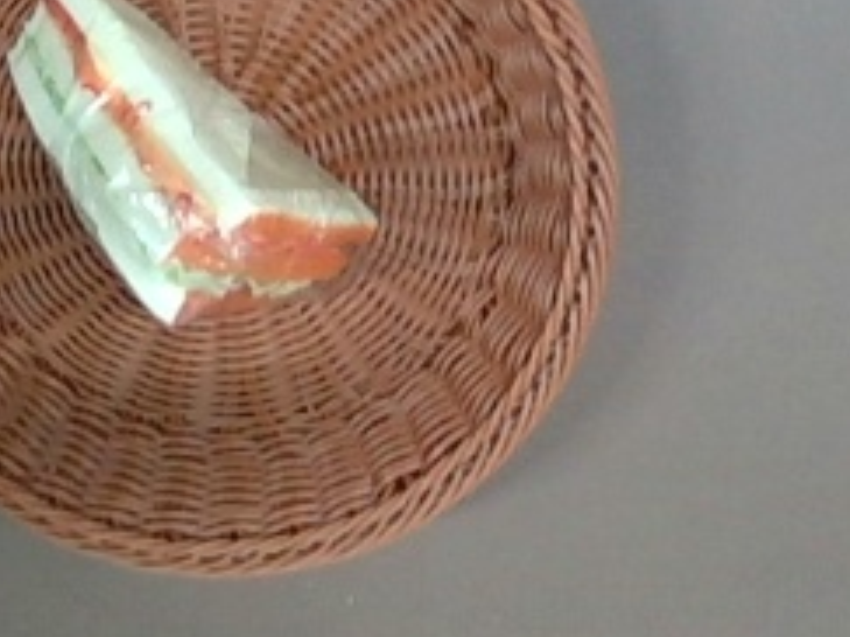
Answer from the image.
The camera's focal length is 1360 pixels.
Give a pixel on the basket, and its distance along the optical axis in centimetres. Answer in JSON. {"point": [452, 344], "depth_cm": 52.8}
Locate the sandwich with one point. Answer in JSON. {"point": [176, 145]}
